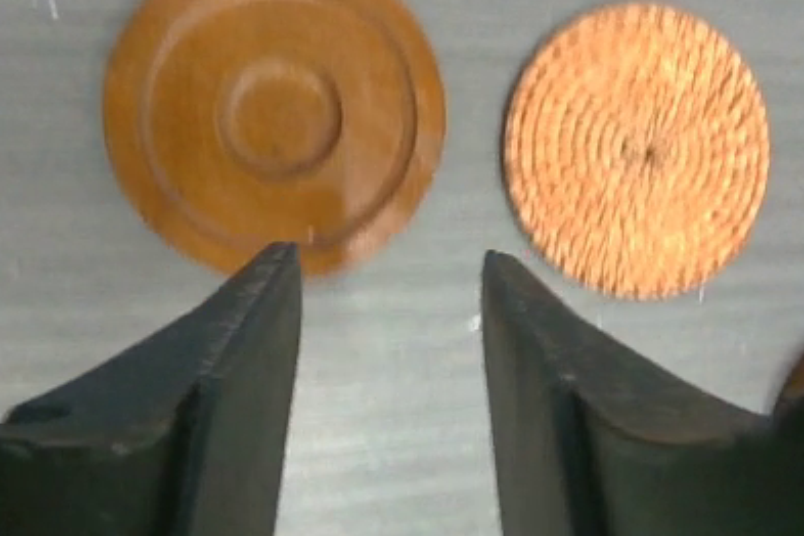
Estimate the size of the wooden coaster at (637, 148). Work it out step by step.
Physical size ≈ 10.7 cm
Edges: (636, 3), (636, 297)
Size in the image = 297 − 3 = 294 px
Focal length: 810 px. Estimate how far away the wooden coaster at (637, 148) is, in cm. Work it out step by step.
Depth = focal length × physical size / size in the image = 810 × 10.7 / 294 = 29.5 cm
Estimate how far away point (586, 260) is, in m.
0.286
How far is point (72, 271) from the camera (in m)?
0.252
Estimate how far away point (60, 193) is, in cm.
25.1
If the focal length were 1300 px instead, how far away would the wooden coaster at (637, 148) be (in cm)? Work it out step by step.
Depth = focal length × physical size / size in the image = 1300 × 10.7 / 294 = 47.3 cm
